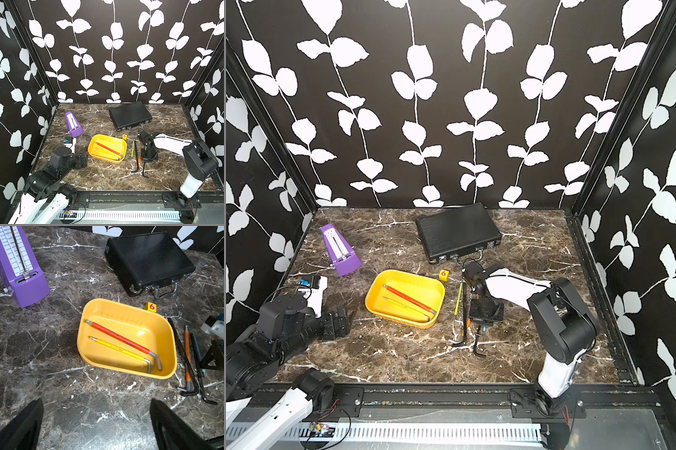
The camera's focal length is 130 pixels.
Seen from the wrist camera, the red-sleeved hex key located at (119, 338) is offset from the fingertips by 5.8cm to the right.
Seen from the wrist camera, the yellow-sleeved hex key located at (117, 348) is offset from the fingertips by 5.2cm to the right.
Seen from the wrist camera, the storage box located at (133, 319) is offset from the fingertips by 10.1cm to the right.
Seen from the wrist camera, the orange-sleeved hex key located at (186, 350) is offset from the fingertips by 27.2cm to the right.
